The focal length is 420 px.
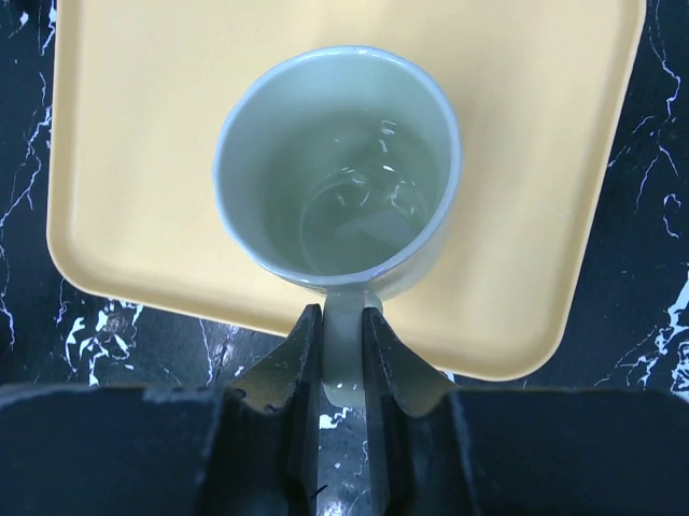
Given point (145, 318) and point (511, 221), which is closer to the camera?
point (511, 221)

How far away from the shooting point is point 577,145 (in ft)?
0.71

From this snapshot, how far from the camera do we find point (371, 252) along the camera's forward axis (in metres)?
0.19

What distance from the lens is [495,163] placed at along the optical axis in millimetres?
223

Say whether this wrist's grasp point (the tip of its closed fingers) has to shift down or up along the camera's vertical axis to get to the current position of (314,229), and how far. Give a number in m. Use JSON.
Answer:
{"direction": "up", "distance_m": 0.035}

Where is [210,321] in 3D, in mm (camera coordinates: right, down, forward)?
(-87, 37, 265)

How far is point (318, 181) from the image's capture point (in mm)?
195

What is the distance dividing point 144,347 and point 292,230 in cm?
15.4

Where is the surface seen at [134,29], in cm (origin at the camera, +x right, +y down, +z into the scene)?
(-12.5, -13.6, 24.3)

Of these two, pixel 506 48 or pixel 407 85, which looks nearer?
pixel 407 85

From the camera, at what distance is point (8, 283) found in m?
0.28

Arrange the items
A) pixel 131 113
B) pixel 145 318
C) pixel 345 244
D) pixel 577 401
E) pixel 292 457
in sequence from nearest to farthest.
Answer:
pixel 577 401, pixel 292 457, pixel 345 244, pixel 131 113, pixel 145 318

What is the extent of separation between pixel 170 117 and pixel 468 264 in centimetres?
19.3

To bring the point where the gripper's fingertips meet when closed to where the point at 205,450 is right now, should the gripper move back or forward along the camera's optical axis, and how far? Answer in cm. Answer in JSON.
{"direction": "back", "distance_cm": 11.5}

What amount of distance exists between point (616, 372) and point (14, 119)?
15.53 inches

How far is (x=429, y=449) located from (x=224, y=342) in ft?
0.79

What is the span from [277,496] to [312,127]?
0.15 meters

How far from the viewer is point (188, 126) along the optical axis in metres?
0.25

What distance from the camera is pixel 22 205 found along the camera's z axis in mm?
274

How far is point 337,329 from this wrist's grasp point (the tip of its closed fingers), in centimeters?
1.3

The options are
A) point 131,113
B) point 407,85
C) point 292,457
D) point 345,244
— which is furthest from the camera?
point 131,113

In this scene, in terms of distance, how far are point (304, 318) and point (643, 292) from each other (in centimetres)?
19.5

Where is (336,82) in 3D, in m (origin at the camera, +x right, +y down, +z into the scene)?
(-0.005, -0.069, 0.162)

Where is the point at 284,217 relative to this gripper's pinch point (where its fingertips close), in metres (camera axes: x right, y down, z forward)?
(-0.027, -0.039, 0.038)

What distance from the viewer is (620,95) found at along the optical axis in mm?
205

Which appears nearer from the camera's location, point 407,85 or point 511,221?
point 407,85

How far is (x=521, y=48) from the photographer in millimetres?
214
